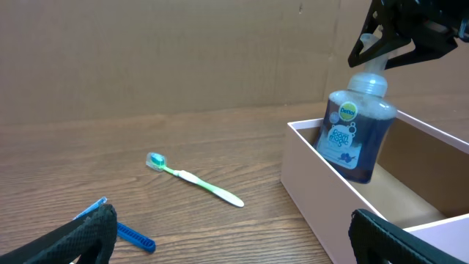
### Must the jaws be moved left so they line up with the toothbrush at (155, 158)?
Yep.

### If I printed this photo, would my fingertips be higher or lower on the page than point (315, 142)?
Lower.

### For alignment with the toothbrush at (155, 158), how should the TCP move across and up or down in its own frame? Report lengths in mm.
Left 132 mm / down 139 mm.

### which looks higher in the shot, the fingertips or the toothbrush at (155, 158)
The toothbrush at (155, 158).

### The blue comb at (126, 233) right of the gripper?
Nope.

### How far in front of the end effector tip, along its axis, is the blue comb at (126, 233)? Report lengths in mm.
Around 130 mm.

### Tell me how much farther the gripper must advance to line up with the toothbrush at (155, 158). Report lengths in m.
Around 0.263 m.

